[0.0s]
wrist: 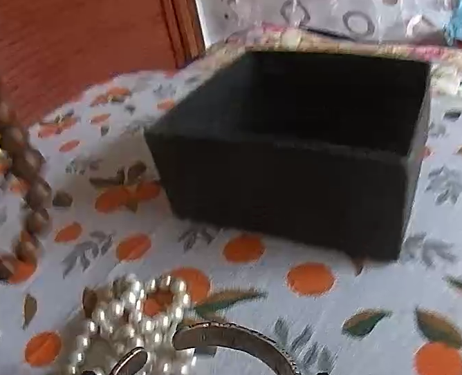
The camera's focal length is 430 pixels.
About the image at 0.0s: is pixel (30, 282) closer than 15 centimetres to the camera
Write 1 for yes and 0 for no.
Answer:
0
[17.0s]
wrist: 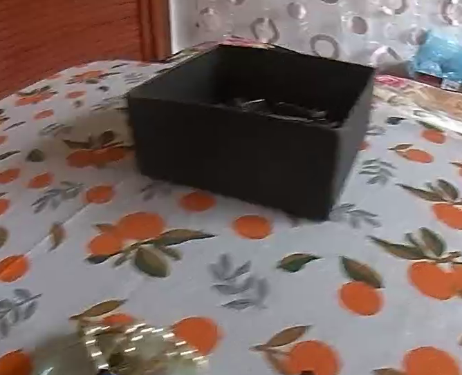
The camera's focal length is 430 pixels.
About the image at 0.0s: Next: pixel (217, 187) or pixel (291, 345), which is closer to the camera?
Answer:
pixel (291, 345)
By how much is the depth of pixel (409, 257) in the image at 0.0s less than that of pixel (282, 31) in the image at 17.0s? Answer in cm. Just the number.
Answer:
196.3
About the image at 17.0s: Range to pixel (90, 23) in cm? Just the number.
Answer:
116.2
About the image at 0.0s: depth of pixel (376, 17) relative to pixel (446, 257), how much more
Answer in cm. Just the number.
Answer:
171.4
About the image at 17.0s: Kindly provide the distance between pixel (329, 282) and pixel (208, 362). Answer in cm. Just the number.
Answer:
7.0
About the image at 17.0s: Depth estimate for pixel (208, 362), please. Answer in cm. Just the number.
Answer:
15.6
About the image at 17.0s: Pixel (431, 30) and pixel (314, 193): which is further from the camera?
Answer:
pixel (431, 30)
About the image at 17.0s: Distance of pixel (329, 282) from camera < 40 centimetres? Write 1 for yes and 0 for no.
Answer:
1
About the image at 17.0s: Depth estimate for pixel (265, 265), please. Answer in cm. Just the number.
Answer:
20.2
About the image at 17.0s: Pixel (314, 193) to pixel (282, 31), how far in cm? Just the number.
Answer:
211.5
